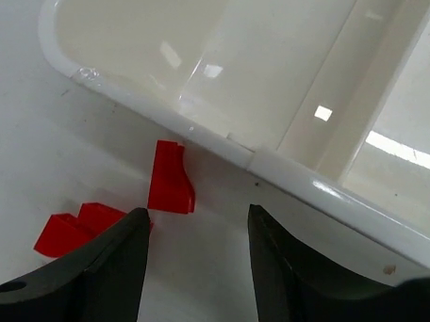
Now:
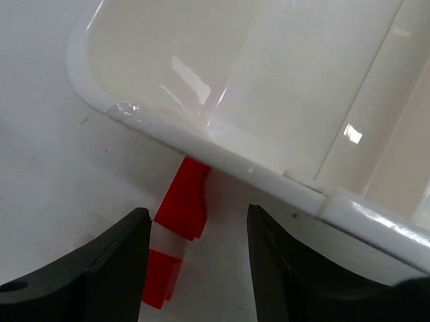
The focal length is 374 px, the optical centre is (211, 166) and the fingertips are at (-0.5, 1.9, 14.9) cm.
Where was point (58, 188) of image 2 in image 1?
[42, 155]
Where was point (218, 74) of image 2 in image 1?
[190, 50]
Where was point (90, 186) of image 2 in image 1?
[71, 154]
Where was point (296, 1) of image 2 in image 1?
out of view
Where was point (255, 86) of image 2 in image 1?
[225, 62]
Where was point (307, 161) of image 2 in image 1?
[270, 134]
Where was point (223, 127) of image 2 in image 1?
[195, 101]
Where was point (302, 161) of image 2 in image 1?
[265, 134]
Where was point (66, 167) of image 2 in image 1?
[49, 135]
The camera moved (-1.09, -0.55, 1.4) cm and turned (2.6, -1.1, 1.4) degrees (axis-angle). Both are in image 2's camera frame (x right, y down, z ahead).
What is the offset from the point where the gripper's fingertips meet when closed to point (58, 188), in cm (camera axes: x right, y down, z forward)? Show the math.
Match in image 1: (42, 155)
Lens distortion: small
Corrected for the turn = (42, 155) rotated by (-2.6, 1.1, -1.4) degrees = (51, 176)
Parallax in y = 176 - 188 = -12 px
Pixels from centre = 176 - 166 = 10 px
Depth = (focal length * move down - pixels from centre * move ahead) / parallax = (374 * (-0.55) - 10 * 1.4) / (-12) = (-205.7 - 14) / (-12) = -219.7 / (-12) = 18.3 cm
Right of the camera = (x - centre x) * depth / focal length = (58 - 211) * 18.3 / 374 = -7.5 cm
Down from the camera = (y - centre y) * depth / focal length = (188 - 166) * 18.3 / 374 = 1.1 cm
From the fingertips = (right, down, depth) - fingertips = (-7.5, 1.1, 18.3) - (-0.5, 1.9, 14.9) = (-7.0, -0.8, 3.4) cm
Is that point where the fingertips would close? no
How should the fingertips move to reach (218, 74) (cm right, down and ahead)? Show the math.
Match in image 1: (190, 50)
Lens distortion: small
Corrected for the turn = (190, 50) rotated by (-2.6, 1.1, -1.4) degrees = (195, 69)
Parallax in x = 195 - 218 = -23 px
Pixels from centre = 195 - 211 = -16 px
Depth = (focal length * move right - pixels from centre * move ahead) / parallax = (374 * (-1.09) - (-16) * 1.4) / (-23) = (-407.66 - (-22.4)) / (-23) = -385.26 / (-23) = 16.8 cm
Right of the camera = (x - centre x) * depth / focal length = (218 - 211) * 16.8 / 374 = 0.3 cm
Down from the camera = (y - centre y) * depth / focal length = (74 - 166) * 16.8 / 374 = -4.1 cm
From the fingertips = (right, down, depth) - fingertips = (0.3, -4.1, 16.8) - (-0.5, 1.9, 14.9) = (0.8, -6.0, 1.9) cm
Is that point where the fingertips would close? no
